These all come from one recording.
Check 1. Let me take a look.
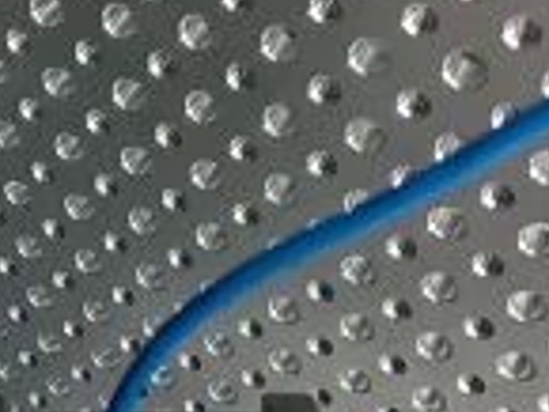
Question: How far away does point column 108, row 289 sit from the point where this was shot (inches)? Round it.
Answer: 13

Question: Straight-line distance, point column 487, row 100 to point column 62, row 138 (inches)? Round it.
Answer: 4

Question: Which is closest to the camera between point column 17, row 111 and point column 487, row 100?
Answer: point column 487, row 100

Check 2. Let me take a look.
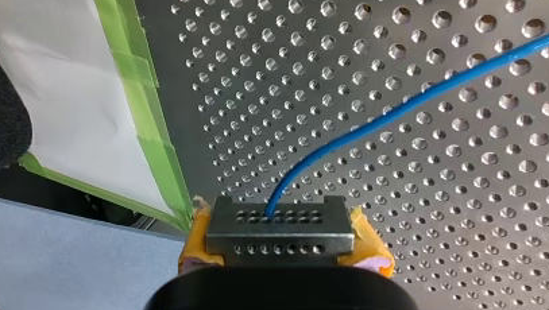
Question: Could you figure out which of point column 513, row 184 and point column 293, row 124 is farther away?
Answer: point column 293, row 124

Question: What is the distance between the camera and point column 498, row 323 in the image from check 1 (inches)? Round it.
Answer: 11

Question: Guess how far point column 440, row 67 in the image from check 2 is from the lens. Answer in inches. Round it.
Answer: 9

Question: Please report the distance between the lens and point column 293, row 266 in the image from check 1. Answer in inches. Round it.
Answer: 12

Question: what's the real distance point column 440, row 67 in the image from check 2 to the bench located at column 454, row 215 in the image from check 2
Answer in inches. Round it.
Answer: 4

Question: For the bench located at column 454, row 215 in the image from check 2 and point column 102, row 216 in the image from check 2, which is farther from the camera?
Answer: point column 102, row 216 in the image from check 2

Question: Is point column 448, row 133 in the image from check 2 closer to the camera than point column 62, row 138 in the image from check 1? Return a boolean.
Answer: True

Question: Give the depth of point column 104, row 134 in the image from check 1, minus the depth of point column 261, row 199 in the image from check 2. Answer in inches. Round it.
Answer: -3

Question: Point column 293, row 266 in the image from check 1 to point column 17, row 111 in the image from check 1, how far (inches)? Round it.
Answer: 3

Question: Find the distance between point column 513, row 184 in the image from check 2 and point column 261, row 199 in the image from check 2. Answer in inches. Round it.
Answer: 8

